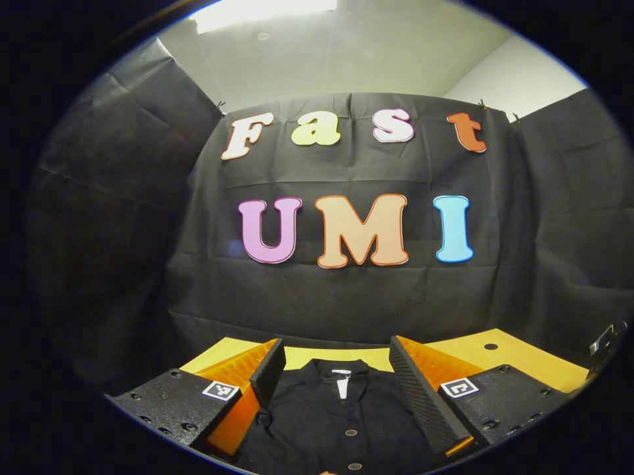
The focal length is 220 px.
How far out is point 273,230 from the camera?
828 mm

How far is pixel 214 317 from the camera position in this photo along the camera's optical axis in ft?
2.750

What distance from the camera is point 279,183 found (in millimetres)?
846

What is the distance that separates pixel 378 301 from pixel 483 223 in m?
0.555

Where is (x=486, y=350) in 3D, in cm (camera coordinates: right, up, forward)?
(52.5, -41.3, 39.8)

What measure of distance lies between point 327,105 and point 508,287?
1.250m

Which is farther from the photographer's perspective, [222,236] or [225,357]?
[222,236]

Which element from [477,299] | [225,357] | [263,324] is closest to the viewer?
[225,357]

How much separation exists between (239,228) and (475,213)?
3.239ft

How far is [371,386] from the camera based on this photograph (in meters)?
0.358

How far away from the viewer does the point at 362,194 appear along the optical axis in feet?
2.472

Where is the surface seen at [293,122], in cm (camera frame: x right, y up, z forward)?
(-12.9, 64.1, 88.1)

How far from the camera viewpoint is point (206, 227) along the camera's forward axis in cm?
91.3

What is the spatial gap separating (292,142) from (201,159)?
0.504 meters

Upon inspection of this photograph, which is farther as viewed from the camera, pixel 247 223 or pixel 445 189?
pixel 247 223

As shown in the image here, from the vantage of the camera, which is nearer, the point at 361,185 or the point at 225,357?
the point at 225,357

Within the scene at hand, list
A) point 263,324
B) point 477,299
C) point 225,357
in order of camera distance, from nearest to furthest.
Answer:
point 225,357
point 477,299
point 263,324

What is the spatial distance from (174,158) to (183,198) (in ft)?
0.823

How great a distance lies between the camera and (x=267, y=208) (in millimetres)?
844

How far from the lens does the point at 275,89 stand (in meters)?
1.447

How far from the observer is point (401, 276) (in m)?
0.698

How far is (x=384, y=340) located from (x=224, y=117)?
1553 millimetres

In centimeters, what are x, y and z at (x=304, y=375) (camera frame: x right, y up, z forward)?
(-4.4, -40.9, 43.5)
